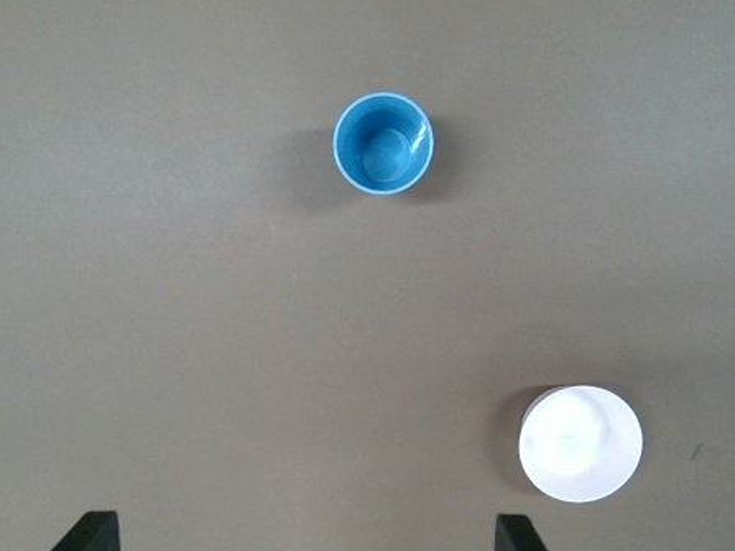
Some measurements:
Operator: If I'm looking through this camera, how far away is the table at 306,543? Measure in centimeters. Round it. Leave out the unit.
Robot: 68
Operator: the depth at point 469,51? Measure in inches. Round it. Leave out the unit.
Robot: 25
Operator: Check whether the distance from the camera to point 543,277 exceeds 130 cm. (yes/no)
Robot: No.
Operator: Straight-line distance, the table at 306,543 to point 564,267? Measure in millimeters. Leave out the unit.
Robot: 403
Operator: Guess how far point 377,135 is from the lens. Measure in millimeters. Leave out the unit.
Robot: 629
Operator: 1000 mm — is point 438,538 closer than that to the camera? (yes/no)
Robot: Yes.
